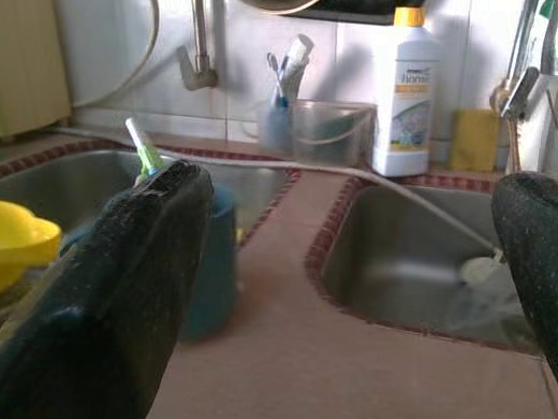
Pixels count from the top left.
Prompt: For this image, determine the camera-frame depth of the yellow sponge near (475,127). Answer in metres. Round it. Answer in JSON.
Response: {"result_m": 0.63}

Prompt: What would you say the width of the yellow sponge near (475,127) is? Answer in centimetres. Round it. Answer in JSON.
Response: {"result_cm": 6}

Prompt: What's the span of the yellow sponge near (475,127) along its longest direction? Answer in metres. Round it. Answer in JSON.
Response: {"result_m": 0.09}

